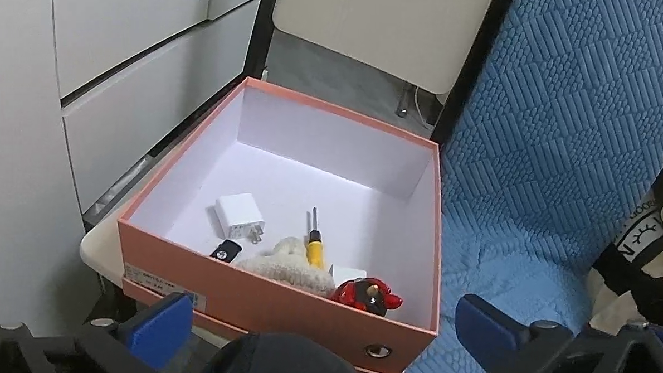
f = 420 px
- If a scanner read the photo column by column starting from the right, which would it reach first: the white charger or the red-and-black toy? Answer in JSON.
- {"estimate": "the red-and-black toy"}
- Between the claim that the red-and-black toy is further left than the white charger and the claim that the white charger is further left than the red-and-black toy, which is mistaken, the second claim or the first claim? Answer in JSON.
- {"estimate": "the first claim"}
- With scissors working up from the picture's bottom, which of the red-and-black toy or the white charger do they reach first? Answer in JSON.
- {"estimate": "the red-and-black toy"}
